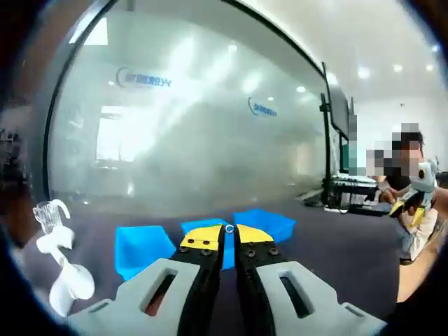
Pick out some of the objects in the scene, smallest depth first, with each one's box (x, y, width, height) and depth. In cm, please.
- blue plastic bin: [181, 218, 53, 52]; 24.4 cm
- blue plastic bin: [115, 226, 61, 55]; 25.6 cm
- blue plastic bin: [234, 209, 62, 34]; 39.9 cm
- black monitor: [323, 63, 27, 77]; 64.8 cm
- black monitor: [339, 97, 15, 77]; 113.1 cm

